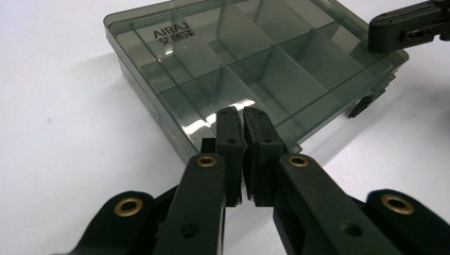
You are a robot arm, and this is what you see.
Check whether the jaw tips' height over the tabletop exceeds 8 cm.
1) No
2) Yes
1
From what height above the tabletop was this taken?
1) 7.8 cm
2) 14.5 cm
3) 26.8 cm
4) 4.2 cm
2
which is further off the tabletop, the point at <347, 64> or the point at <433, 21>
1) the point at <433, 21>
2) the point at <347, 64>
1
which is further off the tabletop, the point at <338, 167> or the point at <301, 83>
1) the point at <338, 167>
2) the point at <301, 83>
2
